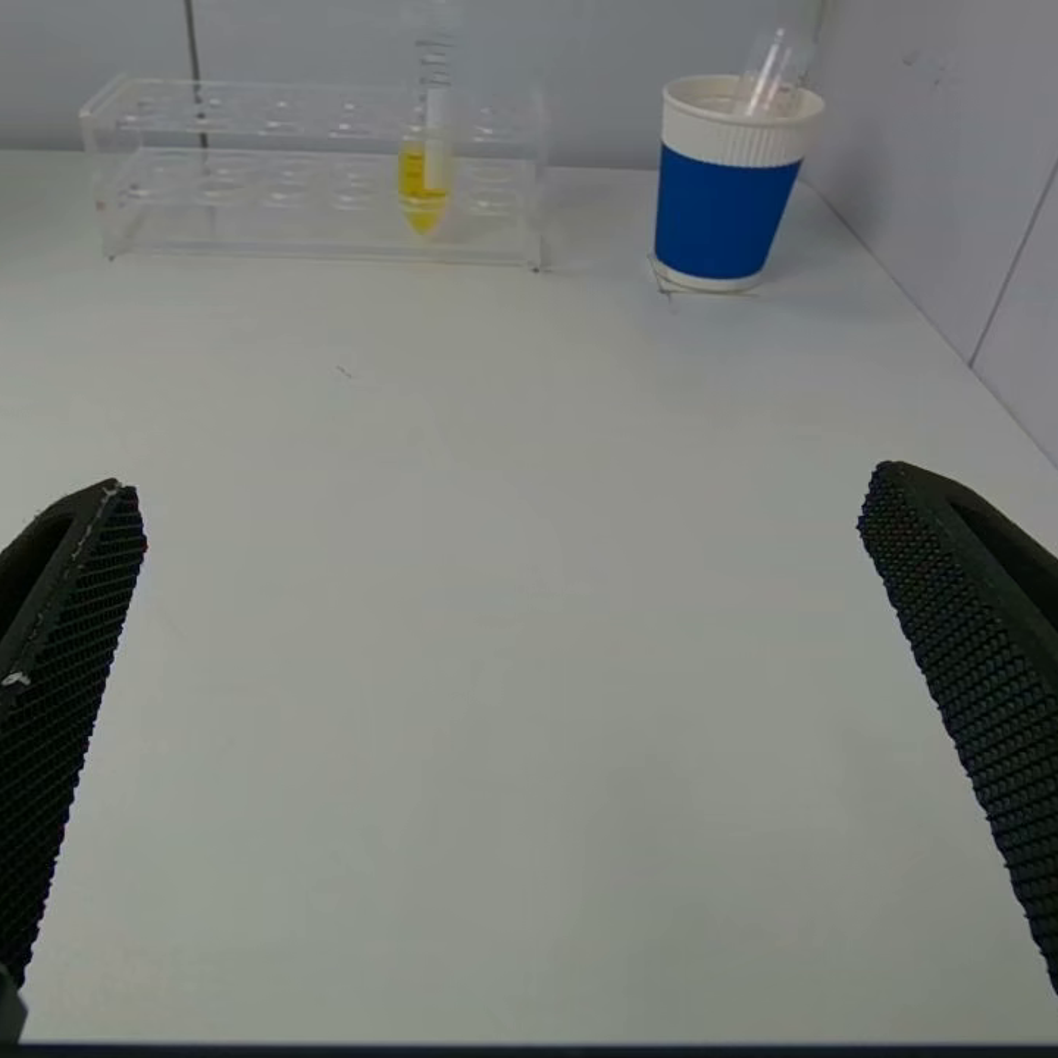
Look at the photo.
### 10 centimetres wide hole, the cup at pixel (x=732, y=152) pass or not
yes

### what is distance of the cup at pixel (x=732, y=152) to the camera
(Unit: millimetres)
~450 millimetres

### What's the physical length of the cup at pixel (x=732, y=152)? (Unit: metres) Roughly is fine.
~0.11 metres

